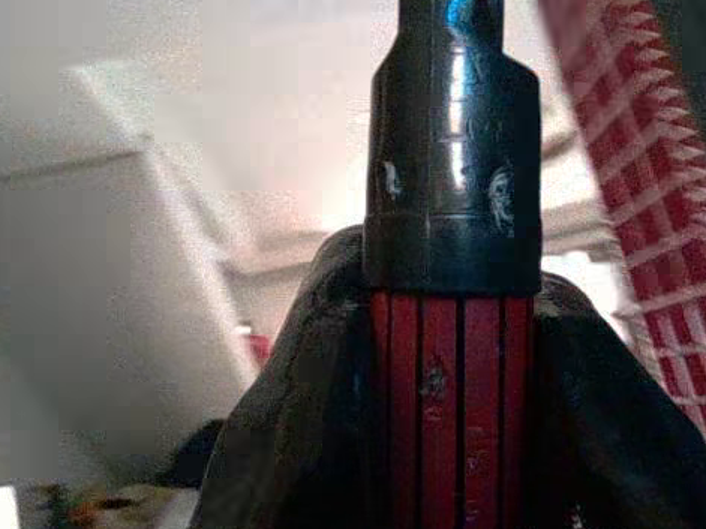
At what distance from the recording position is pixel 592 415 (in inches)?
2.32

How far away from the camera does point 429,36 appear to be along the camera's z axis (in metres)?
0.072

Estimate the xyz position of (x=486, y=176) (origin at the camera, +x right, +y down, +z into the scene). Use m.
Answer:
(0.015, -0.010, 0.069)

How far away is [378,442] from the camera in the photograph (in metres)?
0.069

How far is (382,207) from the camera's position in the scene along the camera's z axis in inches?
2.83

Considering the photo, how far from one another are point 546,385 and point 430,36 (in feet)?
0.141

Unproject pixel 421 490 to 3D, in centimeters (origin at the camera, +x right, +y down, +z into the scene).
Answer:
(0.8, 2.5, 6.8)

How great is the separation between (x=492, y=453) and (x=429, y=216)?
0.089ft

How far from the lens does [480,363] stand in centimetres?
6.7

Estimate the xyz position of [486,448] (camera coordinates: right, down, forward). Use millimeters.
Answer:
(15, 20, 67)

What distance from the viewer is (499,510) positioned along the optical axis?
68 mm

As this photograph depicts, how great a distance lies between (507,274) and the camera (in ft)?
0.219

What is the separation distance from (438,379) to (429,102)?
0.106ft

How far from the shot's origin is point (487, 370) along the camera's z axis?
67mm

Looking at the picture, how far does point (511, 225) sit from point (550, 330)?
1.3 cm

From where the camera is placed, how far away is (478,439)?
66 millimetres
